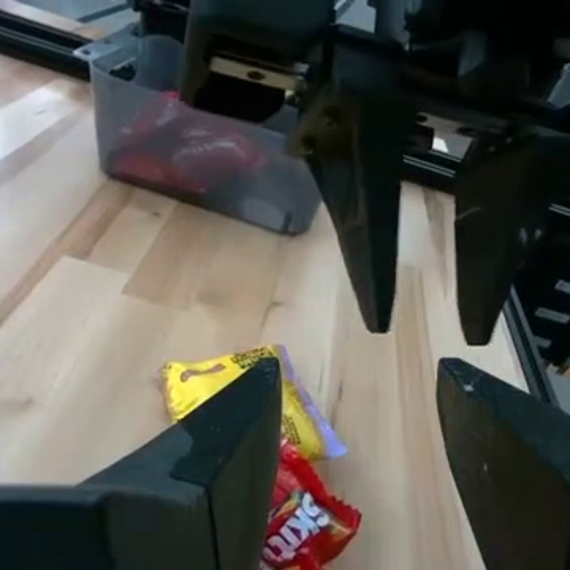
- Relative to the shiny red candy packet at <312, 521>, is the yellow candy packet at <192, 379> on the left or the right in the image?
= left
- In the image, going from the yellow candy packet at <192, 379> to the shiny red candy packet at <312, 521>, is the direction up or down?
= down
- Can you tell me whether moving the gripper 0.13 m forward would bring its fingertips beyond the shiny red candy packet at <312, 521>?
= Yes.
